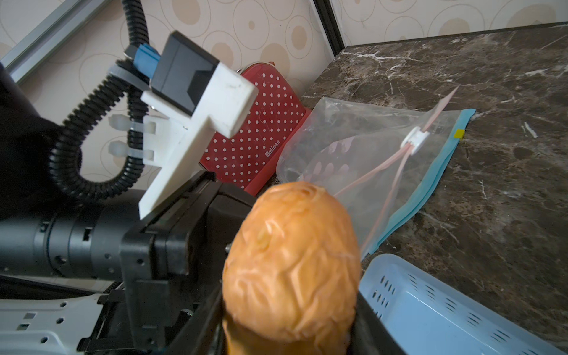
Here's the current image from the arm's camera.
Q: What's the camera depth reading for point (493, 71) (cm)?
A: 31.5 cm.
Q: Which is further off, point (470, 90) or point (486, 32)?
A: Point (486, 32).
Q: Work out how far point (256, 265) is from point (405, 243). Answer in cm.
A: 25.8 cm.
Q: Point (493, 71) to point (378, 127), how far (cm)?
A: 18.1 cm.
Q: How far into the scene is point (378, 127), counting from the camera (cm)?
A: 37.6 cm.
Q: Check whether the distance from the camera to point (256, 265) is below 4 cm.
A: Nope.
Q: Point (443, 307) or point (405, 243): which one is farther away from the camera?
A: Point (405, 243).
